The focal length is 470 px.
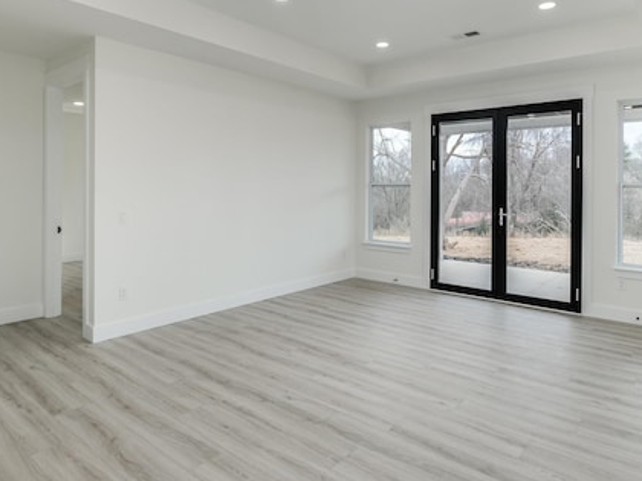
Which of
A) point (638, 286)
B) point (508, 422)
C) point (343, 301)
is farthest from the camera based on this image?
point (343, 301)

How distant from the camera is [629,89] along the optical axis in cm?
473

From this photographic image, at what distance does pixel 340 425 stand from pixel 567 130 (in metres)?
4.33

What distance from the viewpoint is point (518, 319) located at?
497 cm

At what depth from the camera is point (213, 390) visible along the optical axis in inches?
132

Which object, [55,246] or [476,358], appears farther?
[55,246]

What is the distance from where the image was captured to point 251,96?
5.64m

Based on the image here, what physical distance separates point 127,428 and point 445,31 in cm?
451

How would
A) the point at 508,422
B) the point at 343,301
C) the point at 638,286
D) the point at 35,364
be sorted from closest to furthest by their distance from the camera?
the point at 508,422, the point at 35,364, the point at 638,286, the point at 343,301

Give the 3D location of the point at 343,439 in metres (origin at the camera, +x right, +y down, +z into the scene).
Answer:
(0.13, 1.12, 2.68)

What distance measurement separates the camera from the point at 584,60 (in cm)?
462

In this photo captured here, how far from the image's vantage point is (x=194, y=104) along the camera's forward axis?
505 cm

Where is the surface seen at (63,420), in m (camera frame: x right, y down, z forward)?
(-1.54, 1.08, 2.94)

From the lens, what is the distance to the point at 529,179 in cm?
553

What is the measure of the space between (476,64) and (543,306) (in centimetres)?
294

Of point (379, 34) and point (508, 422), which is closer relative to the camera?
point (508, 422)

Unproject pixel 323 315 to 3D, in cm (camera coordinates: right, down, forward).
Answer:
(4, 83, 526)

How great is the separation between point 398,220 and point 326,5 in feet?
11.7

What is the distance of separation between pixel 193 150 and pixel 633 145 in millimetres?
4754

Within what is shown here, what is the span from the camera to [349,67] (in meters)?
5.98

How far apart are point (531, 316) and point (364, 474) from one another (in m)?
3.48

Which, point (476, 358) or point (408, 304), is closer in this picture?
point (476, 358)

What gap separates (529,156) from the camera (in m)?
5.52
